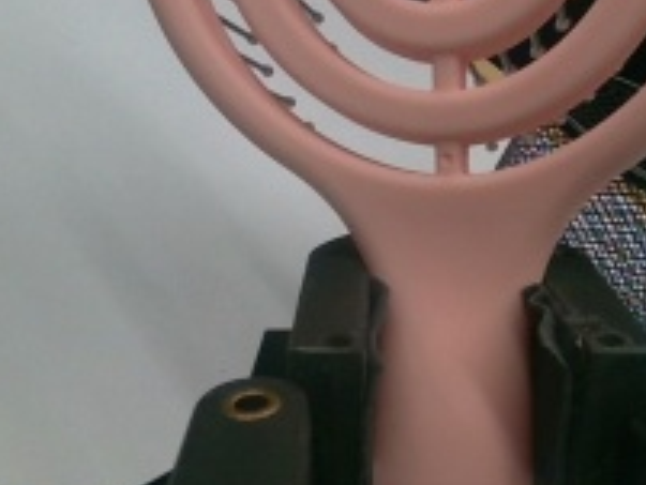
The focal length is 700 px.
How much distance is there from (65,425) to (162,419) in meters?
0.025

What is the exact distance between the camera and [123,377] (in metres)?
0.203

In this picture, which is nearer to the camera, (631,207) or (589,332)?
(589,332)

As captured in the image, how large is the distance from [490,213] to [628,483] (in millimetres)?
30

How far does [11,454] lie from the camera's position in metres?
0.175

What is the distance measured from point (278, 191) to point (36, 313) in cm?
11.9

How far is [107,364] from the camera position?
0.204 metres

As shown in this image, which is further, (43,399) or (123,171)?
(123,171)

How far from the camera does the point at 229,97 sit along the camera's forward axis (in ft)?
0.264

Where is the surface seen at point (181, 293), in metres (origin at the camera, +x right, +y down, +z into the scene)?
(-0.046, 0.017, 0.235)

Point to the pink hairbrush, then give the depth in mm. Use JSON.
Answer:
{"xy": [457, 104], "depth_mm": 72}

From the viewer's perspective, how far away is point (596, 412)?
0.064 metres

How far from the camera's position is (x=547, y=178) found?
7.1 cm

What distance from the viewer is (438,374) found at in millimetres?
74

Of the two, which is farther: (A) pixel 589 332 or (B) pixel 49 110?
(B) pixel 49 110

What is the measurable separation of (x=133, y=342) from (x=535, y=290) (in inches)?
6.33

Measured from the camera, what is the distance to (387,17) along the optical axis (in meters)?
0.073

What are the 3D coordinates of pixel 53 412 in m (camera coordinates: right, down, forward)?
(-0.070, 0.044, 0.187)
